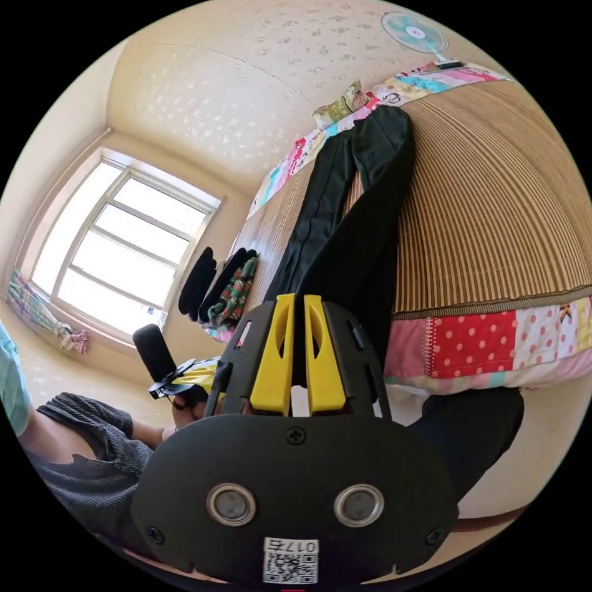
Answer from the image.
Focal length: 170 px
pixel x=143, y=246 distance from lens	131.7 centimetres
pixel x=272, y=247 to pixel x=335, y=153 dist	44.9 centimetres
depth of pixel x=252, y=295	61.1 centimetres
